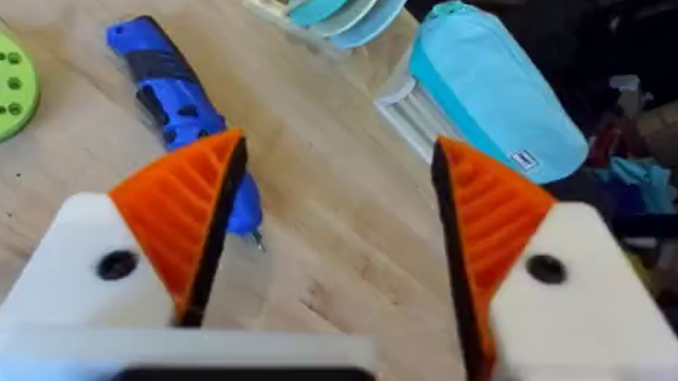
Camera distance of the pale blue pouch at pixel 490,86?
The pale blue pouch at pixel 490,86 sits about 53.7 centimeters away.
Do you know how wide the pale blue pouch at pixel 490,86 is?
The pale blue pouch at pixel 490,86: about 10.3 centimeters.
